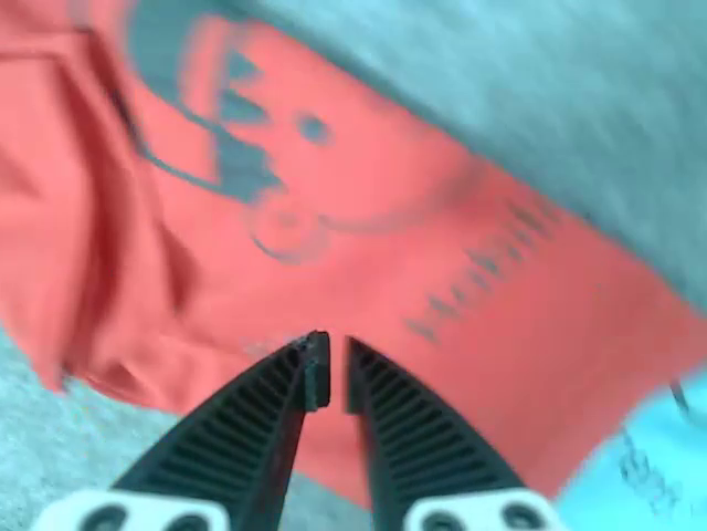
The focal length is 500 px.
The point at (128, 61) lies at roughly 16.0 cm from the camera.
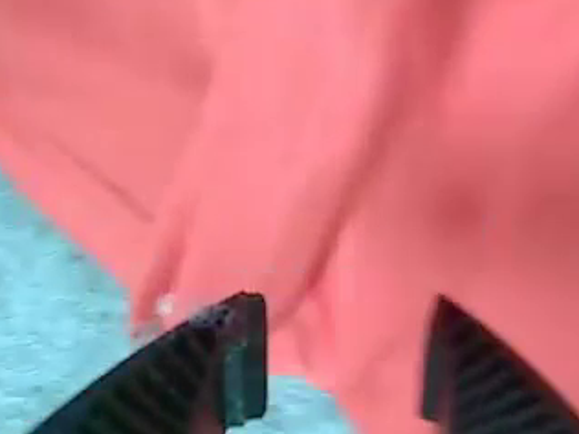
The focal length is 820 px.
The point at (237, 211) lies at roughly 17.8 cm from the camera.
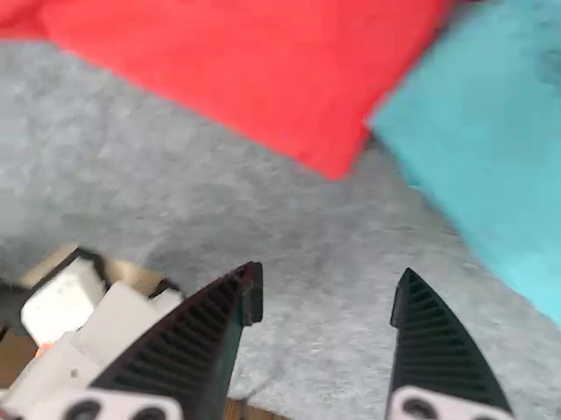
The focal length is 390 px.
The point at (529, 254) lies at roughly 17.6 cm from the camera.
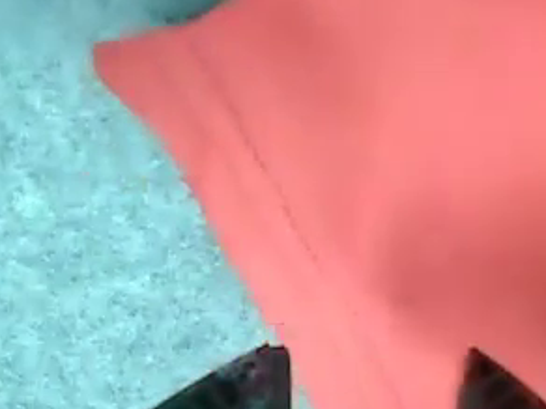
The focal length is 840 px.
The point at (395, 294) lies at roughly 15.9 cm from the camera.
